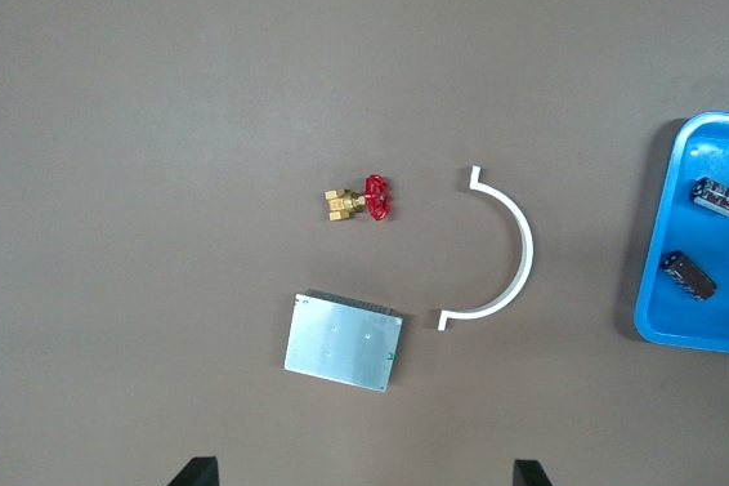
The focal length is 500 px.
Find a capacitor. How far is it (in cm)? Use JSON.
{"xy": [678, 266], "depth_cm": 57.2}
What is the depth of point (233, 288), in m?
0.634
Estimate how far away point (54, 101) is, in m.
0.591
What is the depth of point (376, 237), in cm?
61.0
